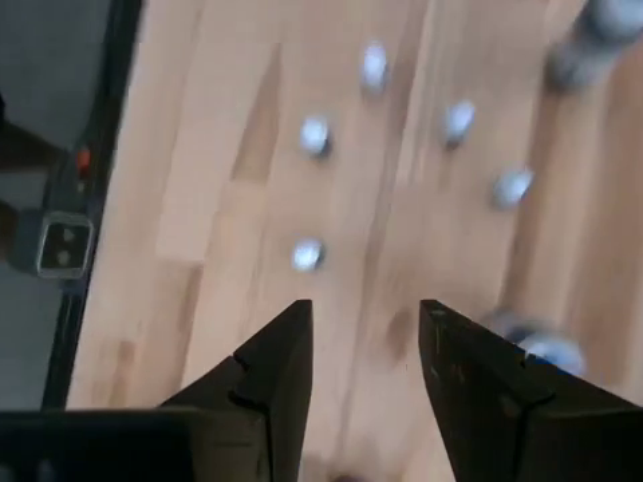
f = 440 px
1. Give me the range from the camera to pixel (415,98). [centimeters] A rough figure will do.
32 cm
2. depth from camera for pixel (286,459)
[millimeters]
73 mm
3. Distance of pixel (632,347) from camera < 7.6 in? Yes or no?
No
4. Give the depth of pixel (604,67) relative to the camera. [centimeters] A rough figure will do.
27 cm
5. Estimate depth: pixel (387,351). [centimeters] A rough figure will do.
31 cm
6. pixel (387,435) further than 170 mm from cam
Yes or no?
Yes
